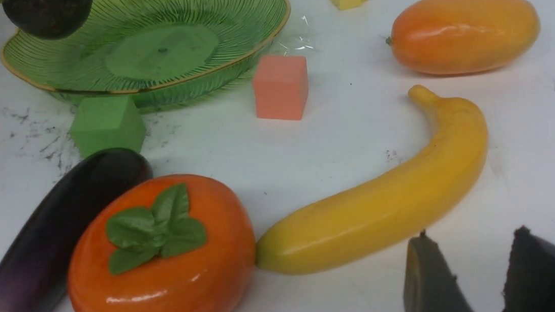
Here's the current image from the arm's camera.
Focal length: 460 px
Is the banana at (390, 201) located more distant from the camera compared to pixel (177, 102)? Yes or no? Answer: no
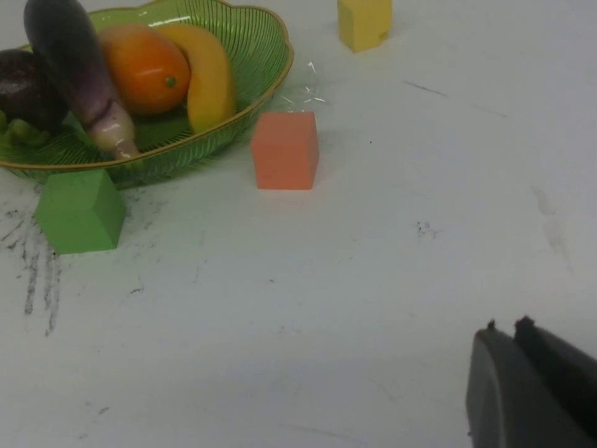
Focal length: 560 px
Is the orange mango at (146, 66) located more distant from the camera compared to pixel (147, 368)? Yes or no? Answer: yes
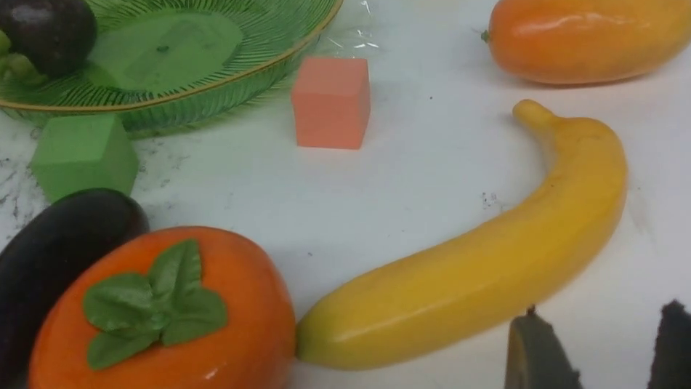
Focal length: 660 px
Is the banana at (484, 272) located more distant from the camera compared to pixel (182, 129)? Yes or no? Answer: no
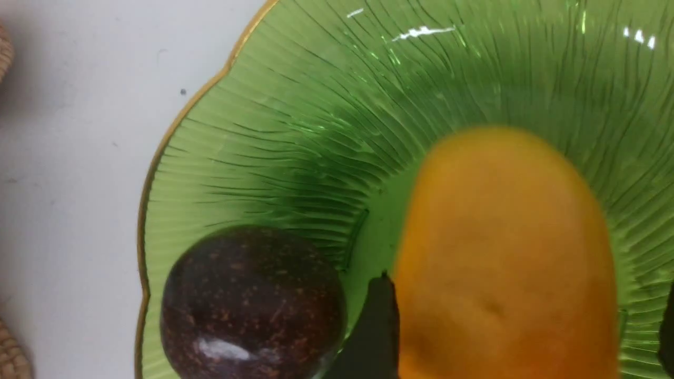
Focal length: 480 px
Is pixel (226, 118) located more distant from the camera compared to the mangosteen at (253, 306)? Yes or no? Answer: yes
